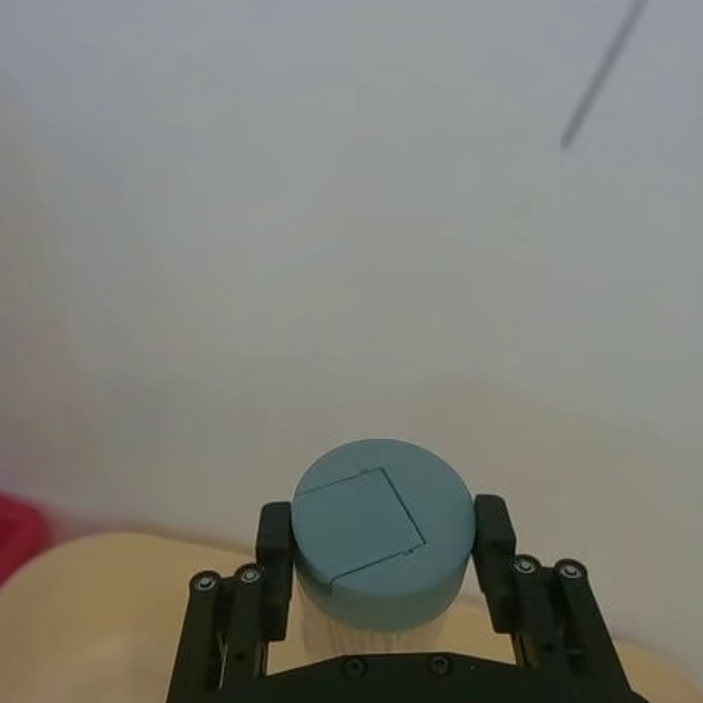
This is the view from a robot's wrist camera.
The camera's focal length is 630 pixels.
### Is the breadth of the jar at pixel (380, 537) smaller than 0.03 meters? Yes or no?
no

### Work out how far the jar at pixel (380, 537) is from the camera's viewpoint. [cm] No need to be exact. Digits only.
17

